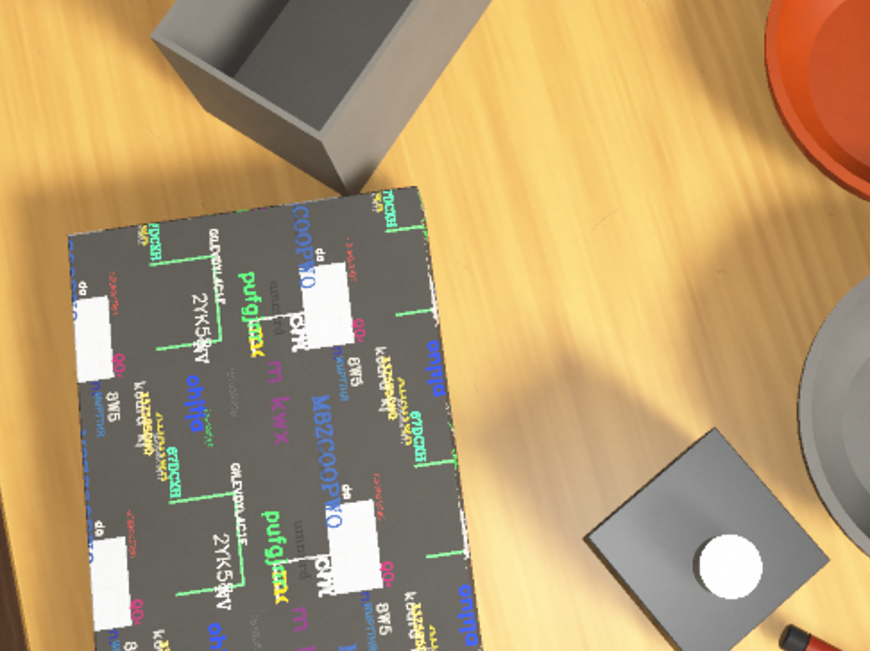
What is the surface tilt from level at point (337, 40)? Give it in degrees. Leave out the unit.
0

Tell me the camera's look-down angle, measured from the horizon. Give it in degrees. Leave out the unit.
78

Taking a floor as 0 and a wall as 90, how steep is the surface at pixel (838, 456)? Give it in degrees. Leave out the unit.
43

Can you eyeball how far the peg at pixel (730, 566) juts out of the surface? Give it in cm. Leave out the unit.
2.0

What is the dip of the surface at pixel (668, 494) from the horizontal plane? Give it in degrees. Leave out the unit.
0

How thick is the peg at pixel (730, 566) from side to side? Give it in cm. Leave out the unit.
2.1

